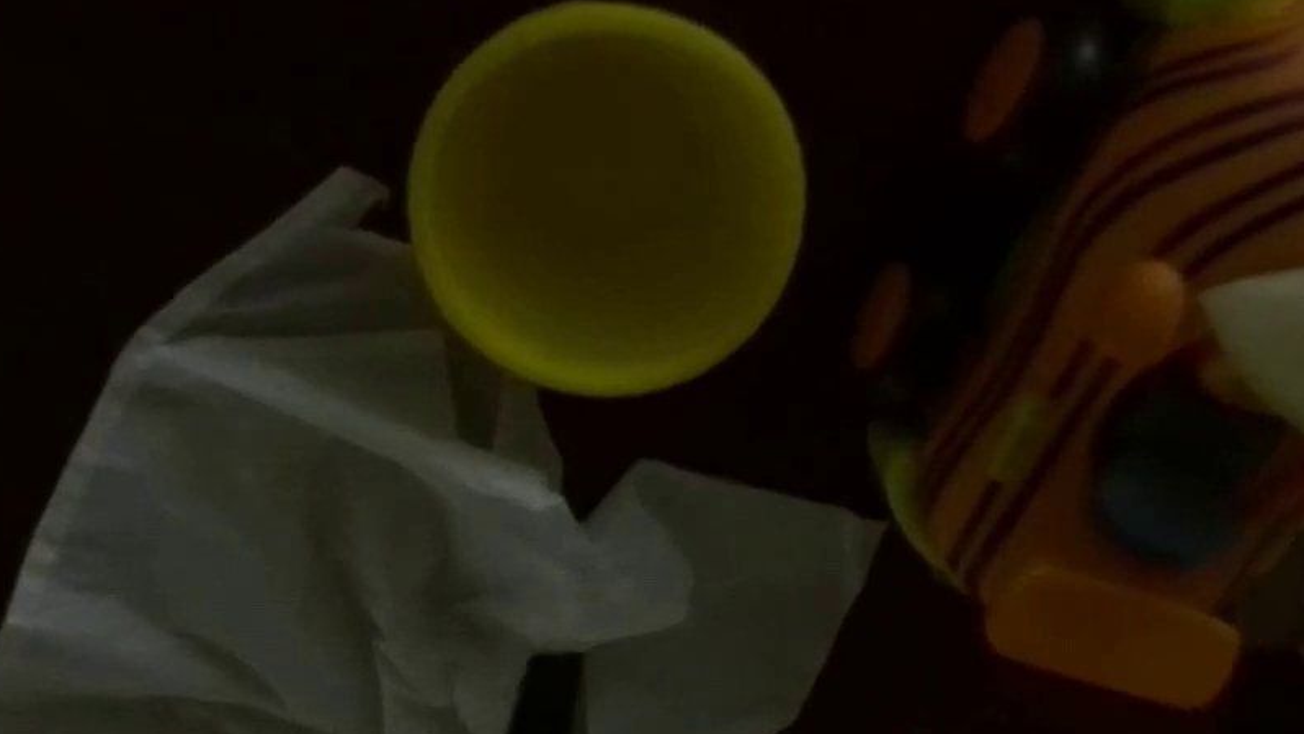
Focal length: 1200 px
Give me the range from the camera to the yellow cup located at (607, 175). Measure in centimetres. 20.0 centimetres
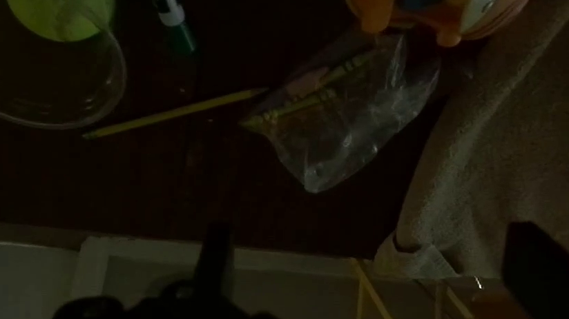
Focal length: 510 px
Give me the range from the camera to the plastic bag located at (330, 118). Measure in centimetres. 40.6 centimetres
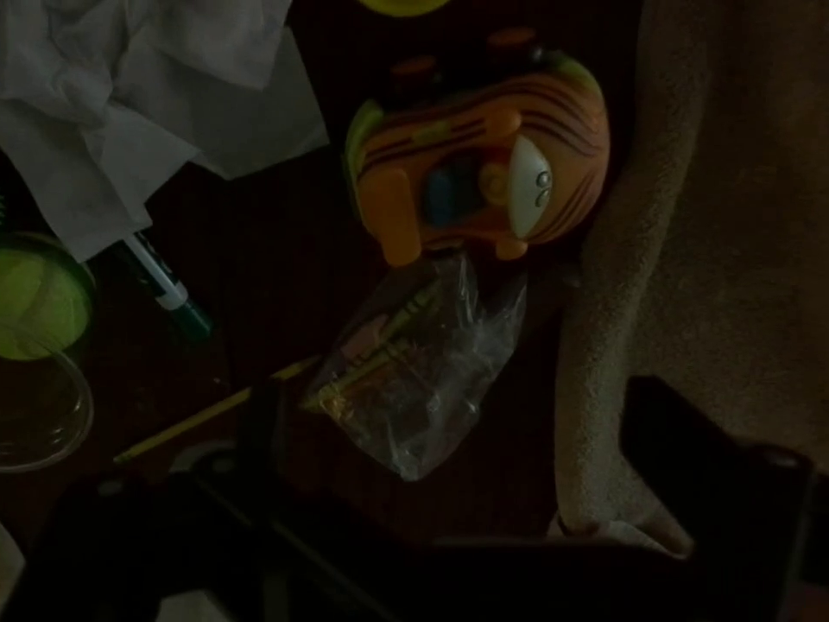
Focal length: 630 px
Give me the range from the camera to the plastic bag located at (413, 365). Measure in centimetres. 37.7 centimetres
